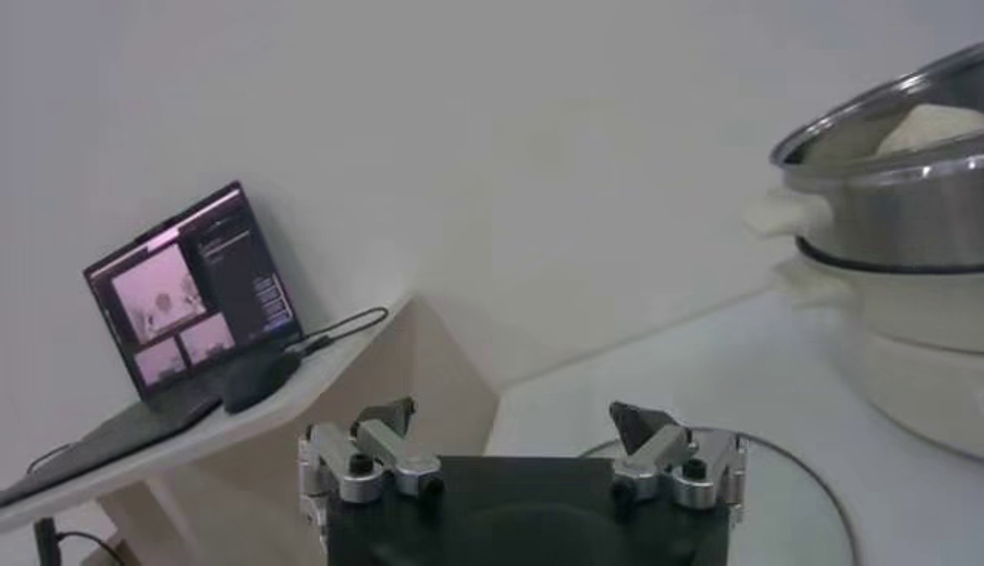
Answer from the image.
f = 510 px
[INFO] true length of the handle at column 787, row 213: 57 mm
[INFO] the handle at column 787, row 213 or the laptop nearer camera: the handle
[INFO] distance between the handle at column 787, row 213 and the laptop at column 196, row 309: 842 mm
